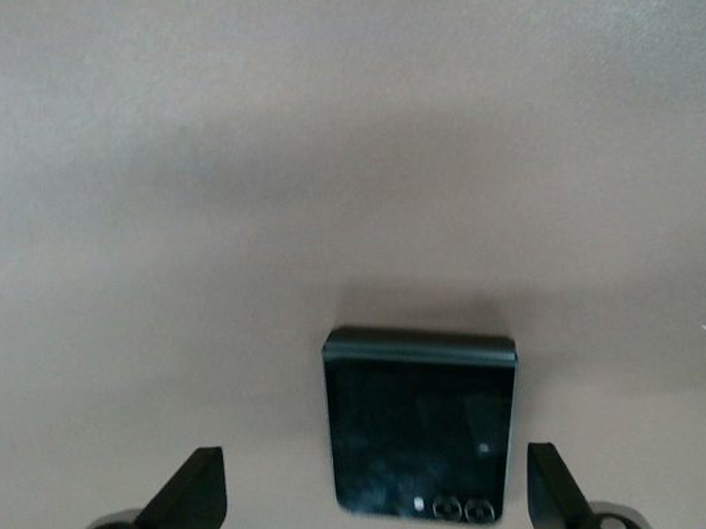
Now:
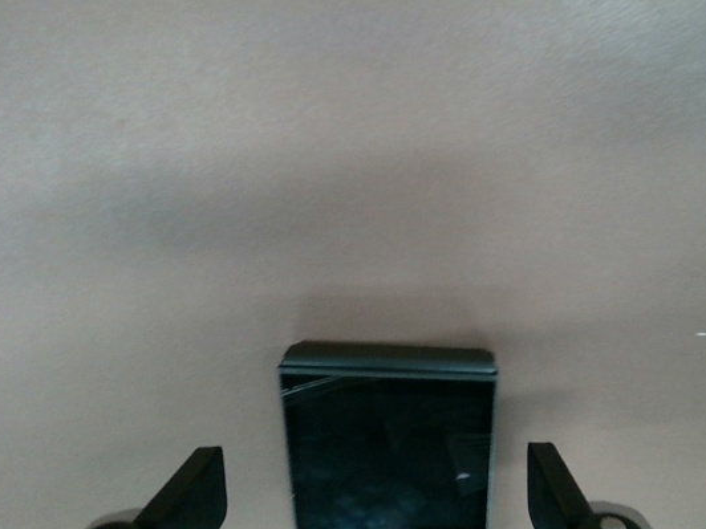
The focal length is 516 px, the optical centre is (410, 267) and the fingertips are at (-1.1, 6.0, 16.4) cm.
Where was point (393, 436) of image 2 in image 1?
[422, 410]
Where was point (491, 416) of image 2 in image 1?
[511, 396]
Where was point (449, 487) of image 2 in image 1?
[471, 455]
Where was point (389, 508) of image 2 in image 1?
[417, 473]
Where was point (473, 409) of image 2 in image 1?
[494, 389]
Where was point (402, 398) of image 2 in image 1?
[432, 379]
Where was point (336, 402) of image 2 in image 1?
[373, 380]
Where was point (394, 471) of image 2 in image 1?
[423, 441]
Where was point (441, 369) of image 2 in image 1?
[467, 355]
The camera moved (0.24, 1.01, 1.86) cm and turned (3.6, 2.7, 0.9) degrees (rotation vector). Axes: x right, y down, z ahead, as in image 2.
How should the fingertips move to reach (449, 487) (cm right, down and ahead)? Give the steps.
Match in image 1: (471, 455)
Lens distortion: small
Corrected for the turn = (471, 455) rotated by (-3.6, -2.7, -0.9) degrees = (451, 491)
Disparity in y = 491 - 487 = 4 px, too small to triangulate
Depth: about 17.6 cm
Right of the camera = (x - centre x) * depth / focal length = (449 - 410) * 17.6 / 516 = 1.3 cm
Down from the camera = (y - centre y) * depth / focal length = (487 - 267) * 17.6 / 516 = 7.5 cm
Offset = (right, down, depth) - fingertips = (1.3, 7.5, 17.6) - (-1.1, 6.0, 16.4) = (2.4, 1.5, 1.2) cm
Is that point where the fingertips would close? maybe
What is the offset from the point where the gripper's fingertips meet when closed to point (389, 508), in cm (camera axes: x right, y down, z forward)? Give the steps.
Match in image 1: (417, 473)
Lens distortion: small
Corrected for the turn = (417, 473) rotated by (-3.6, -2.7, -0.9) degrees = (396, 512)
Disparity in x = 396 - 389 = 7 px, too small to triangulate
Depth: about 18.0 cm
Right of the camera = (x - centre x) * depth / focal length = (389 - 410) * 18.0 / 516 = -0.7 cm
Down from the camera = (y - centre y) * depth / focal length = (508 - 267) * 18.0 / 516 = 8.4 cm
Offset = (right, down, depth) - fingertips = (-0.7, 8.4, 18.0) - (-1.1, 6.0, 16.4) = (0.4, 2.4, 1.6) cm
Is that point where the fingertips would close? no
